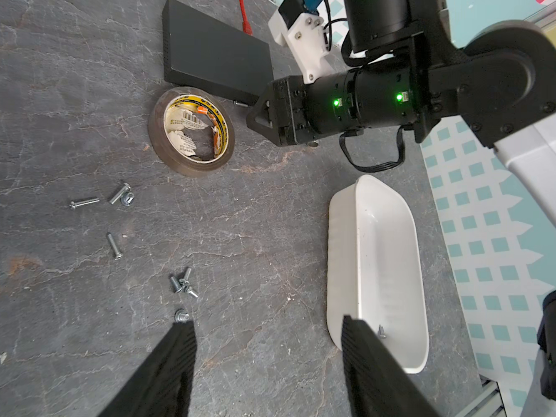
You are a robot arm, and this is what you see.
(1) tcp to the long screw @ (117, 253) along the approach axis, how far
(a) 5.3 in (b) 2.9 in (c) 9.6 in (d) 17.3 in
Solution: (a)
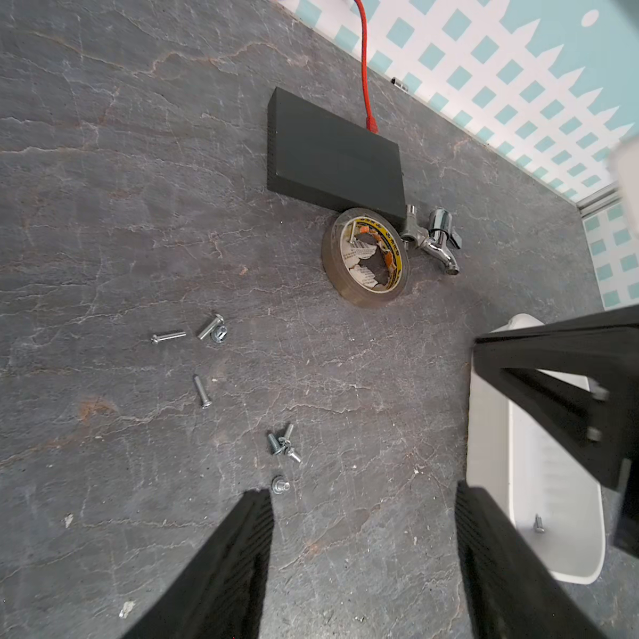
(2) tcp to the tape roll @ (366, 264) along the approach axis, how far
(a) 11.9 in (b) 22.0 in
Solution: (a)
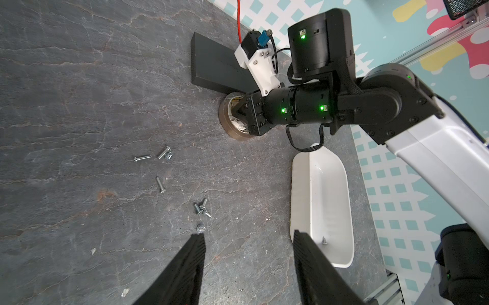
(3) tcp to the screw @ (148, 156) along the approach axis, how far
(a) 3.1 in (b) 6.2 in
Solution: (b)
